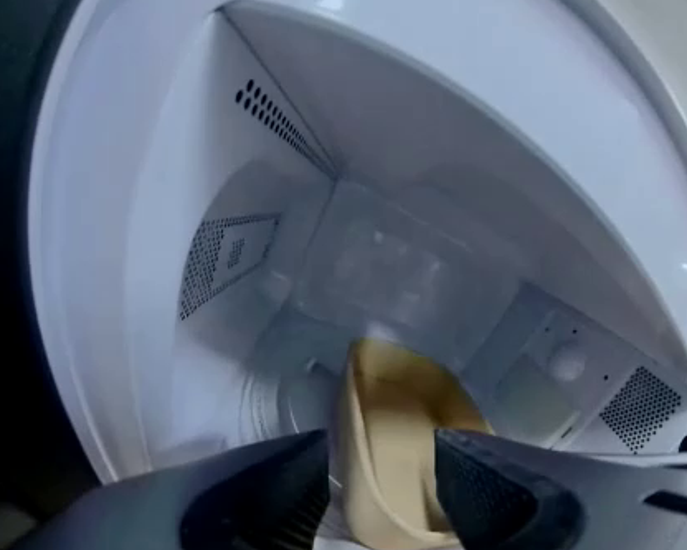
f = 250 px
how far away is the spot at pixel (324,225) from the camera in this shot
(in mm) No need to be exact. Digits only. 302
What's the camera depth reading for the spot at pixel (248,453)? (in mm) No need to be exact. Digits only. 64
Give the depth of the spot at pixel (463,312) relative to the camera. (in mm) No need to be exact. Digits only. 317
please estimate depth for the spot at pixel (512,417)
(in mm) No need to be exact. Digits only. 208
